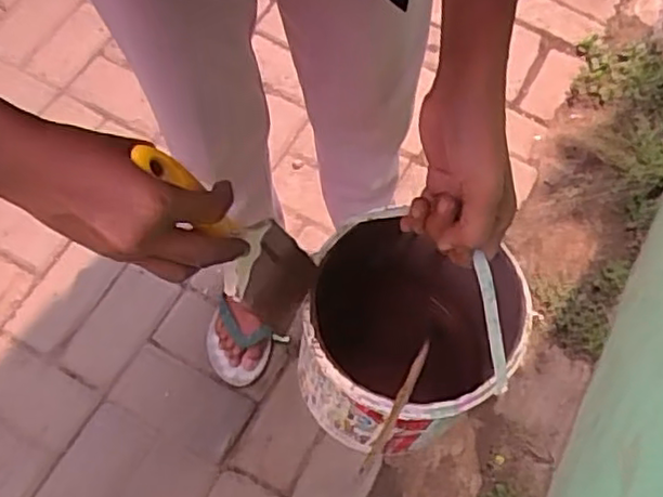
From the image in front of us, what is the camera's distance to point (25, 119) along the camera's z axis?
0.389 m

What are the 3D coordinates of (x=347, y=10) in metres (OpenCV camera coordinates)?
(0.016, -0.241, 0.723)

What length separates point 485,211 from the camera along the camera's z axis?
416mm

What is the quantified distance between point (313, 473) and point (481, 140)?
2.612ft

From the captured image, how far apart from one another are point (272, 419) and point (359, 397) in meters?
0.608

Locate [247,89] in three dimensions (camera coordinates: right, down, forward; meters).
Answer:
(-0.092, -0.175, 0.783)

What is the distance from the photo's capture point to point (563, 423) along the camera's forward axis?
43.84 inches

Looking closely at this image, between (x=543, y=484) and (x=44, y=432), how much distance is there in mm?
761

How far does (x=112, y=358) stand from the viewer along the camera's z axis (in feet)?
3.793

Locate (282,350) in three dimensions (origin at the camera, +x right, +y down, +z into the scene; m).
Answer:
(-0.080, 0.166, 1.166)

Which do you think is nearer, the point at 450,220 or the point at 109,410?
the point at 450,220

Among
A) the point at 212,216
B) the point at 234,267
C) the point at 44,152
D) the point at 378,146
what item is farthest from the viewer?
the point at 378,146

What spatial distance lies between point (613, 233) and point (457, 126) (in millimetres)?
976

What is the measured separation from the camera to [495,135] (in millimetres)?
420

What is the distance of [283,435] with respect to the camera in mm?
1108

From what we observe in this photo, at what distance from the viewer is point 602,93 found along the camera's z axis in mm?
1465

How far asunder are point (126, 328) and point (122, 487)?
0.826 ft

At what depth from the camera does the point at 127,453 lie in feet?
3.571

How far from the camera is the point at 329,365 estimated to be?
54.8cm

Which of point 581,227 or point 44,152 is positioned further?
point 581,227

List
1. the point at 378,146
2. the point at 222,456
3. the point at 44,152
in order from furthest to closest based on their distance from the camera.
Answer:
the point at 222,456 > the point at 378,146 > the point at 44,152

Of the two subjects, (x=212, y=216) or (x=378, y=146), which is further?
(x=378, y=146)

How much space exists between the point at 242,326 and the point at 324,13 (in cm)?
57.5
